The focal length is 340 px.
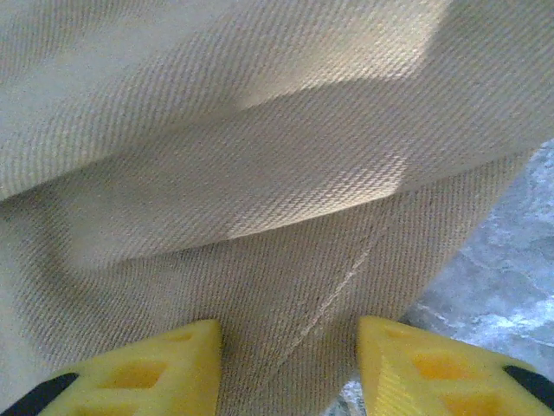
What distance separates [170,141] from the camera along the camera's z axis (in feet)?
0.285

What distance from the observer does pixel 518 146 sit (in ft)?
0.264

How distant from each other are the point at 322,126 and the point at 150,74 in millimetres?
41

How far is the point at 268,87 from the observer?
8.0cm

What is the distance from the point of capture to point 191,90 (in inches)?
2.94

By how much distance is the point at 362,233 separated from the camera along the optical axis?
0.087 m

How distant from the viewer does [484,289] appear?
9.0cm

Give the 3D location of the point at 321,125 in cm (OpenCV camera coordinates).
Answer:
(1.0, -2.0, 8.3)

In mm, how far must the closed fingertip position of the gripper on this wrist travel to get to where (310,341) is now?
7

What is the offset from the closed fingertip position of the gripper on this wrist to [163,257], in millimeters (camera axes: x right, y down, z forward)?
(-35, -21, 3)

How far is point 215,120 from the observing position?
8.4 cm

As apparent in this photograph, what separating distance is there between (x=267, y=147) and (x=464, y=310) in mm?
68

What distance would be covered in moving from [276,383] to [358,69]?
8.3 centimetres

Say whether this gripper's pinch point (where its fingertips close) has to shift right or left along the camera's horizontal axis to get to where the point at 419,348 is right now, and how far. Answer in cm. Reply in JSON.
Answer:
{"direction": "right", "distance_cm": 2.8}

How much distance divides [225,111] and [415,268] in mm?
61

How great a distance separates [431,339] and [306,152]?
51 mm

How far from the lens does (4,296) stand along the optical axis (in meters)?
0.099

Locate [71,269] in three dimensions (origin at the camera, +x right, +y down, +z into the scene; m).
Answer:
(-0.061, 0.018, 0.098)

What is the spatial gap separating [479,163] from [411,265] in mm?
30

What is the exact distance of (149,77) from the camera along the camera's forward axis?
75 millimetres

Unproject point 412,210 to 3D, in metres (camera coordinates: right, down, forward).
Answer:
(0.033, 0.000, 0.086)
